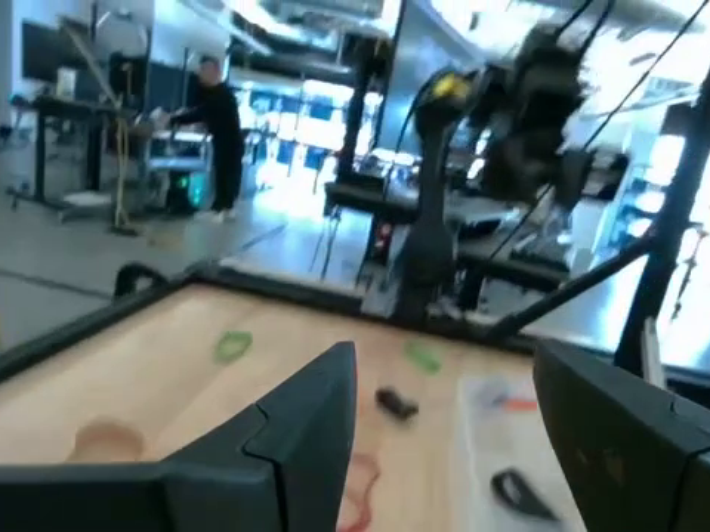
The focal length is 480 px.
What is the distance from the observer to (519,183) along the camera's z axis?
41.6 centimetres

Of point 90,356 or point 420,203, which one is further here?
point 420,203

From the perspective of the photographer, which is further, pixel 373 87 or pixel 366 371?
pixel 373 87

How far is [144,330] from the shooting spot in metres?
0.621

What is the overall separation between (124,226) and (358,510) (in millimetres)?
4049

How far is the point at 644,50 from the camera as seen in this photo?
3.658 m

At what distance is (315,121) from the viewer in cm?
448.1

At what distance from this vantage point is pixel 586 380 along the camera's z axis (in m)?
0.078

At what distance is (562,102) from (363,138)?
103.0 cm

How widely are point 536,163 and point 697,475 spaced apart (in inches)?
17.37

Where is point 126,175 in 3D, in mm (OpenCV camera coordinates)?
(-1871, -749, 4122)

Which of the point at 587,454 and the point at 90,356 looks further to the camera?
the point at 90,356

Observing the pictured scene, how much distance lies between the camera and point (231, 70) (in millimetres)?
4563

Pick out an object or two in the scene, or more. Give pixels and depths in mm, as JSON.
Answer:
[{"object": "lamp", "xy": [397, 404], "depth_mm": 519}]

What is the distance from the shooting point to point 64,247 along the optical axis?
10.828 ft

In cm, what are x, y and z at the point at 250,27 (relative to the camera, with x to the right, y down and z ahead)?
(-97.7, -226.2, 464.1)

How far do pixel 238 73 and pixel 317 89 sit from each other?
2.412 feet

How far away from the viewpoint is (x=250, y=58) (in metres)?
4.688
